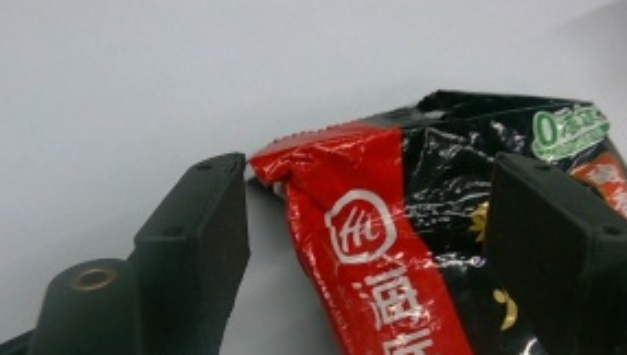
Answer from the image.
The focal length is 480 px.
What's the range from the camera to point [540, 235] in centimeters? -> 8.6 cm.
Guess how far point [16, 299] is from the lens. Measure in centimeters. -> 14.4 cm.
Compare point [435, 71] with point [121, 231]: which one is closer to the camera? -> Point [121, 231].
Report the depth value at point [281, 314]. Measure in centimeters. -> 15.6 cm.
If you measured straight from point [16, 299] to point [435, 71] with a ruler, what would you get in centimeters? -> 19.1 cm.
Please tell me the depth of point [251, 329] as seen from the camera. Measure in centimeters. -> 15.2 cm.
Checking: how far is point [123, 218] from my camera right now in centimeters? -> 16.3 cm.
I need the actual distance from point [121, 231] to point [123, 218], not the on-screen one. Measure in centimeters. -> 0.5 cm.
